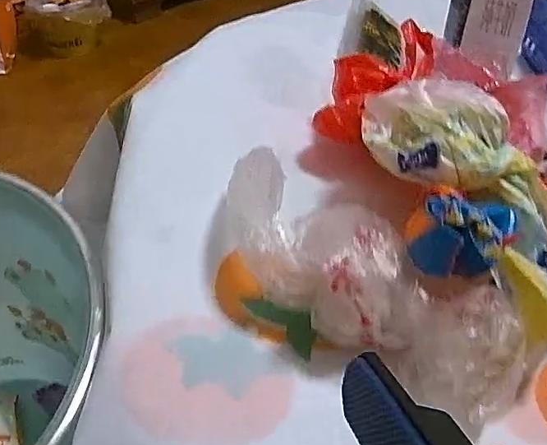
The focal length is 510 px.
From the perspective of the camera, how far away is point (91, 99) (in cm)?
135.4

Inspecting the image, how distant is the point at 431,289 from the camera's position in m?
0.18

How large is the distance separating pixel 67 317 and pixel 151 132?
0.463 ft

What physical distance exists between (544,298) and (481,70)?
16.1 cm

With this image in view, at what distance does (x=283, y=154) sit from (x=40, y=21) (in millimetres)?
1462

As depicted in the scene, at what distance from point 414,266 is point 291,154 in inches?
4.57

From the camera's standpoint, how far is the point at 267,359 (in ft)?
0.62

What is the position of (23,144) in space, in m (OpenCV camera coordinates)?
(-0.653, -0.210, 1.209)

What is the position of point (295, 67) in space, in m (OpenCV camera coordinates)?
(0.018, -0.105, 0.337)

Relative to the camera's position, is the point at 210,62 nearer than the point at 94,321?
No

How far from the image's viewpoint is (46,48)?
1532 mm

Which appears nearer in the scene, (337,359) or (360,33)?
(337,359)

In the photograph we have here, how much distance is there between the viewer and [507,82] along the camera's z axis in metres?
0.28

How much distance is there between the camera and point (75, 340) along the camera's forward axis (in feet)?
1.10

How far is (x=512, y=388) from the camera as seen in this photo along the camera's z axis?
159 mm

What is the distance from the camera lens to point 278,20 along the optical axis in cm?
38.3

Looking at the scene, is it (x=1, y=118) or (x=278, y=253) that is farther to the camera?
(x=1, y=118)

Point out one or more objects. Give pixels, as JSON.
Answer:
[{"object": "clear plastic bag", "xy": [359, 312]}]
